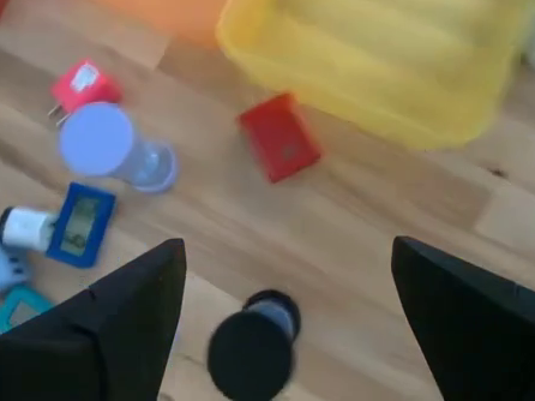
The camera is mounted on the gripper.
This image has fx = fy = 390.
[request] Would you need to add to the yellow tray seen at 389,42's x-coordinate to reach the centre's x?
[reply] no
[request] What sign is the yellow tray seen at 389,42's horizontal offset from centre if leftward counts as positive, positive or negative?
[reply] negative
